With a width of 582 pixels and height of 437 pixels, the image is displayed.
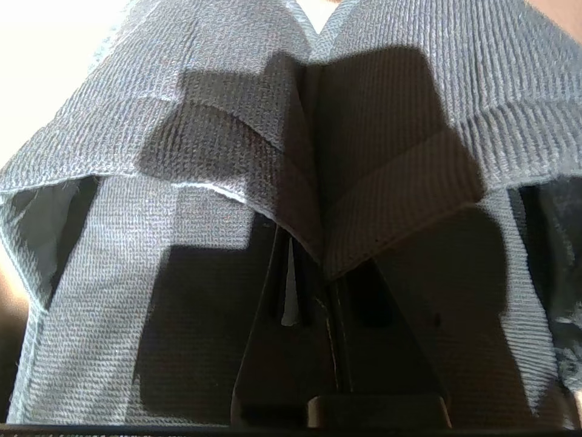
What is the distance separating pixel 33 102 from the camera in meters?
0.330

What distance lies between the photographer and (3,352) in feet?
1.537

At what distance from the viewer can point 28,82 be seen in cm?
32.3

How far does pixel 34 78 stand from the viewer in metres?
0.321

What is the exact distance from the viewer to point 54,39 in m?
0.308

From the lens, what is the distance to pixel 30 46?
31.1 centimetres
